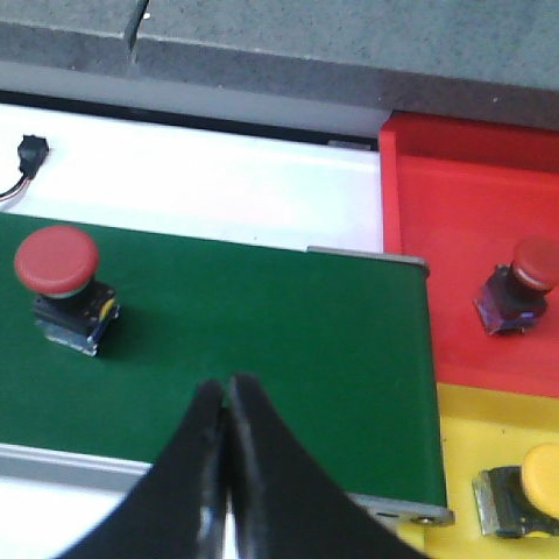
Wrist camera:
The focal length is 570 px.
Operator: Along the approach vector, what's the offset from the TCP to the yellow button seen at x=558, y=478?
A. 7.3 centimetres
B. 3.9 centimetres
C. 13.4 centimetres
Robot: C.
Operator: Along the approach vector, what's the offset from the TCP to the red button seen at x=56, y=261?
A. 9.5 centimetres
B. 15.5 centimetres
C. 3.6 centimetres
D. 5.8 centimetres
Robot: B.
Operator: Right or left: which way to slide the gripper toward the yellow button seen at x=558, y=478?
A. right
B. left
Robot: A.
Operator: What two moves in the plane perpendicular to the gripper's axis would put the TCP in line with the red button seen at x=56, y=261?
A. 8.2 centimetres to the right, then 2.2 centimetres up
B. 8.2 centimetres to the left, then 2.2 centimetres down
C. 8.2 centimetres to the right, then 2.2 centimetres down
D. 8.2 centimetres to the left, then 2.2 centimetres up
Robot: B.
